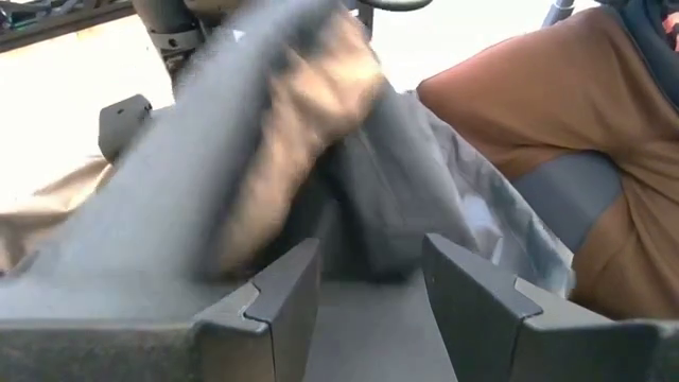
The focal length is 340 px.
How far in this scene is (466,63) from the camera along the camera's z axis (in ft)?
1.97

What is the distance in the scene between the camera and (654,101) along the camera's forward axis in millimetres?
468

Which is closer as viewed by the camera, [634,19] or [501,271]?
[501,271]

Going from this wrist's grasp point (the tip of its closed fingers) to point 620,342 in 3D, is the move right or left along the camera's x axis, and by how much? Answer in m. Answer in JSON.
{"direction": "right", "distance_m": 0.024}

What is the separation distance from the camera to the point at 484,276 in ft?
0.25

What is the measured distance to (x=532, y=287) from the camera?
0.07m

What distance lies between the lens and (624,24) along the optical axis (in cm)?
48.9

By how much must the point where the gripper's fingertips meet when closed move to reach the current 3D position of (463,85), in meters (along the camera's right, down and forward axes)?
(0.193, -0.203, 0.467)

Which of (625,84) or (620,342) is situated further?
(625,84)

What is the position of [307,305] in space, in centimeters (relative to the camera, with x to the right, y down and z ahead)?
(-0.9, 2.8, 8.7)

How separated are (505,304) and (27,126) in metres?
0.53

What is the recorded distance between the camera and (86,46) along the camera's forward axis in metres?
0.48

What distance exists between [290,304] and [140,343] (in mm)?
37

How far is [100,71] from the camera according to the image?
45.2 cm

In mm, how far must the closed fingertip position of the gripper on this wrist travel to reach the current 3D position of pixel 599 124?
575

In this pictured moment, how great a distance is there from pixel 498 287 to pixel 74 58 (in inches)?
23.51

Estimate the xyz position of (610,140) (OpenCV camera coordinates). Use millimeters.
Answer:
(412, -83, 521)

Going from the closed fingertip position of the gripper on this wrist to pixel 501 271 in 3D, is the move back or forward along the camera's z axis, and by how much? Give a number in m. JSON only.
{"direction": "back", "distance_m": 0.029}

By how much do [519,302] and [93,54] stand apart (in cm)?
59.3

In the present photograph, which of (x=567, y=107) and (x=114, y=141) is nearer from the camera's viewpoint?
(x=114, y=141)

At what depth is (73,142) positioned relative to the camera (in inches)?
15.28

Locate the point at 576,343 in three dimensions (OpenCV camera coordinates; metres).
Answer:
(0.033, 0.021, 0.048)

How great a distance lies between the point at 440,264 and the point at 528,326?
0.114ft

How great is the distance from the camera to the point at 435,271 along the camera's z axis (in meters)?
0.10

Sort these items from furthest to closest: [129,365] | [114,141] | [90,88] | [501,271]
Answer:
[90,88], [114,141], [501,271], [129,365]

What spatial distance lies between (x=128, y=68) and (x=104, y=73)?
31mm

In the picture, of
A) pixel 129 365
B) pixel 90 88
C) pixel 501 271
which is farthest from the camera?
pixel 90 88
